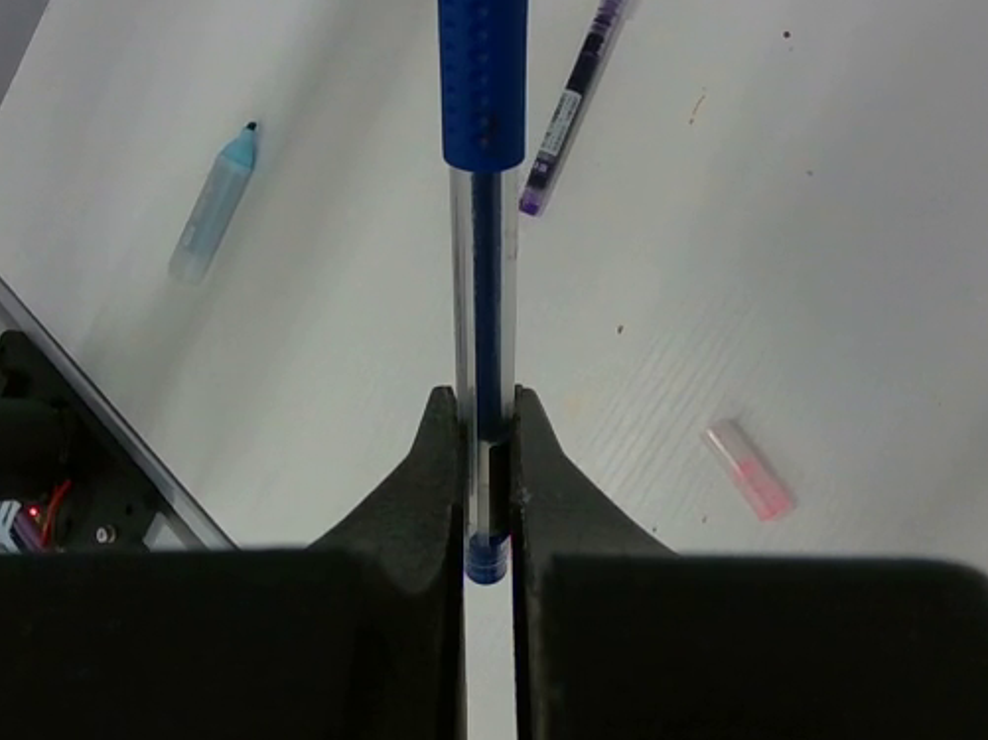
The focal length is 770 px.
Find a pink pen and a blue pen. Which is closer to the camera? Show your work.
Pink pen: pixel (770, 498), depth ≈ 28.6 cm
Blue pen: pixel (221, 192), depth ≈ 44.9 cm
Depths: 28.6 < 44.9
Closer to the camera: pink pen
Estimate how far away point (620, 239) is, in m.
0.333
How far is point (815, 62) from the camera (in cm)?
30.4
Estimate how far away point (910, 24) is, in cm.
28.9
